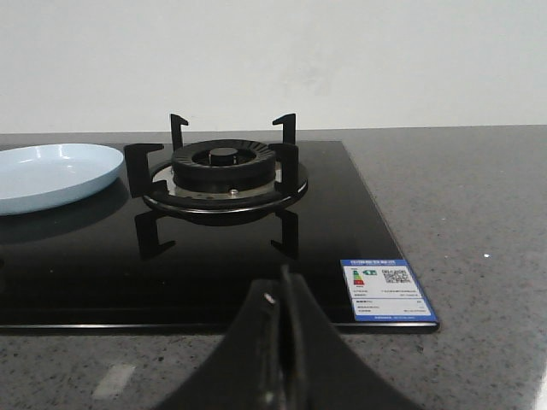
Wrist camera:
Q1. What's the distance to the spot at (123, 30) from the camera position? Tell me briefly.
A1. 0.660 m or so.

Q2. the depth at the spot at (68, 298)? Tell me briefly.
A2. Roughly 0.268 m from the viewpoint.

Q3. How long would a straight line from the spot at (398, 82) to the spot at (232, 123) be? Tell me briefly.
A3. I'd say 0.284 m.

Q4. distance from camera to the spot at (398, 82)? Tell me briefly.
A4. It's 0.692 m away.

